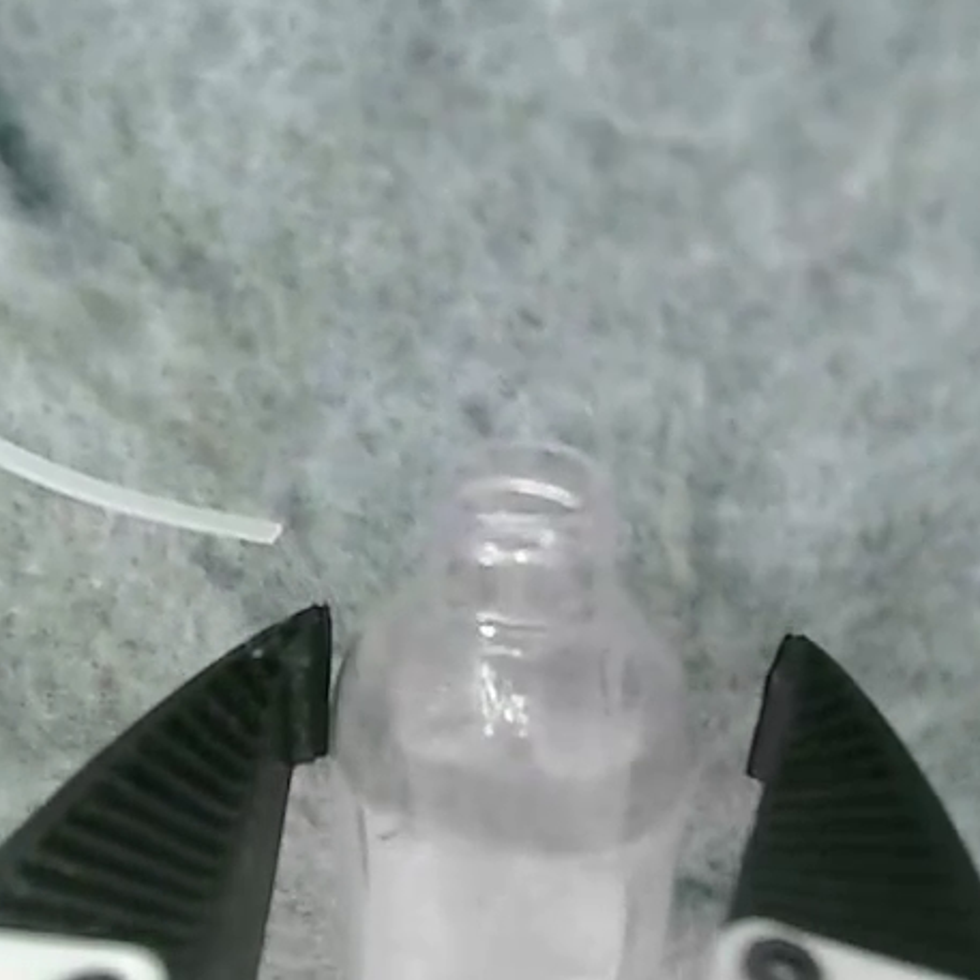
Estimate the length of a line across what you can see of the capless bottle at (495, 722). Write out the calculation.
Actual size: about 4.6 cm
Edge pixels: (335, 722), (687, 722)
Size in the image = 687 - 335 = 352 px
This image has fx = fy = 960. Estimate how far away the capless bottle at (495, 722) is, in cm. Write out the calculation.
Depth = focal length * actual size / size in the image = 960 * 4.6 / 352 = 12.5 cm
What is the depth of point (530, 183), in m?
0.105
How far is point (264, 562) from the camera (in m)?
0.134
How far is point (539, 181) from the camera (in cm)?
10.4
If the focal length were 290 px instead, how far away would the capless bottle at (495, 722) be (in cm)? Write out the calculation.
Depth = focal length * actual size / size in the image = 290 * 4.6 / 352 = 3.8 cm
